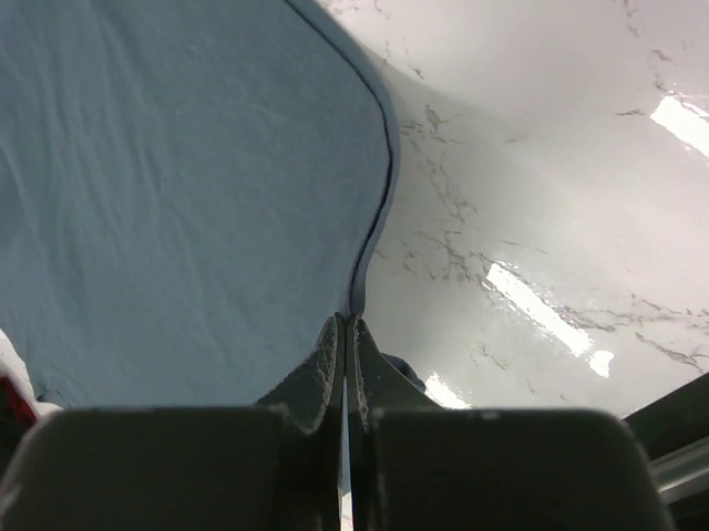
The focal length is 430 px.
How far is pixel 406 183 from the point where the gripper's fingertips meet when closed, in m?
0.109

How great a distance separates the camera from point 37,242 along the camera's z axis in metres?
0.465

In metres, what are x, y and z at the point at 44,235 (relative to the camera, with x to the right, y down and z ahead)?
(-0.323, -0.033, 0.449)

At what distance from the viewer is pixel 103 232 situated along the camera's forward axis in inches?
15.44

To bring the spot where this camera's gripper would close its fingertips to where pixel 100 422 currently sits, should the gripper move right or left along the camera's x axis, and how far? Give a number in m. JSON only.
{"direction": "left", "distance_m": 0.018}

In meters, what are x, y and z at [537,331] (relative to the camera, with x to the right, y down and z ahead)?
(0.097, 0.034, 0.226)

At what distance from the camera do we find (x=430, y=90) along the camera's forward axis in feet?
0.680

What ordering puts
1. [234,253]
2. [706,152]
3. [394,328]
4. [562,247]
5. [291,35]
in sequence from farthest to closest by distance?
1. [234,253]
2. [394,328]
3. [291,35]
4. [562,247]
5. [706,152]

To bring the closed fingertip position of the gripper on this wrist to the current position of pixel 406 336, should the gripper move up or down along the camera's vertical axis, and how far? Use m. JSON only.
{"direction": "down", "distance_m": 0.023}

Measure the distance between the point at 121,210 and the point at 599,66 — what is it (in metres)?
0.356

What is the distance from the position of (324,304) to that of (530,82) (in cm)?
17.6

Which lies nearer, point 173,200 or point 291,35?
point 291,35

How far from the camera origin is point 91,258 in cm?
41.8

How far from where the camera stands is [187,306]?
0.366m

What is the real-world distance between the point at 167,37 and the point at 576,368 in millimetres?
312

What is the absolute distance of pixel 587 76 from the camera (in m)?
0.175

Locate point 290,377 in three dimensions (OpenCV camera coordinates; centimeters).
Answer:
(-1.3, 2.4, 9.3)

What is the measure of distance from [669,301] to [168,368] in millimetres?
399

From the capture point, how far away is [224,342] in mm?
357

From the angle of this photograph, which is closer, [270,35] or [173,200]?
[270,35]

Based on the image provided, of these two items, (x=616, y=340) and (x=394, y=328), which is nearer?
(x=616, y=340)

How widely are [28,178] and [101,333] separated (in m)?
0.172

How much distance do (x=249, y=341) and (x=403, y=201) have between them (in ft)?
0.586

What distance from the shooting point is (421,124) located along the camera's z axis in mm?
215

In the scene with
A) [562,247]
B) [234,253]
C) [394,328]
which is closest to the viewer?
[562,247]

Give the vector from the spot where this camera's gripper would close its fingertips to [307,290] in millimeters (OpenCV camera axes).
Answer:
(-28, -5, 144)

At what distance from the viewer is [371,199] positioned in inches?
9.58
